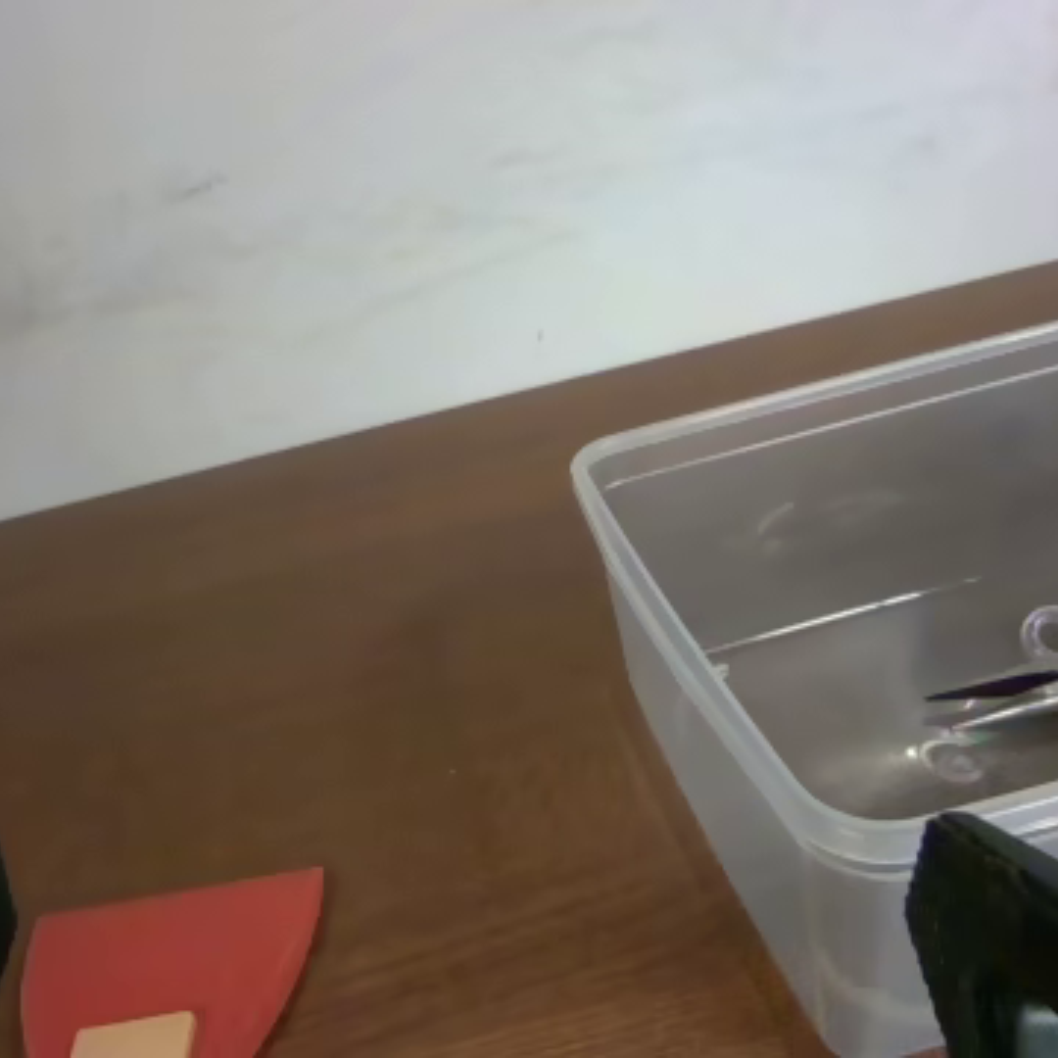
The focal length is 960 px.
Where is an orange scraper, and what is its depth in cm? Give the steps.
Pixel: (192, 953)
Edges: (22, 1007), (302, 958)
Apparent span = √((302 − 22)² + (1007 − 958)²) = 284 px
Real span ≈ 8.3 cm
Distance from the camera = focal length × real span ÷ apparent span = 960 × 8.3 ÷ 284 = 28.1 cm
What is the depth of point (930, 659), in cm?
34.9
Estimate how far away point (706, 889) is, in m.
0.284
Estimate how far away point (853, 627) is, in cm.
37.0
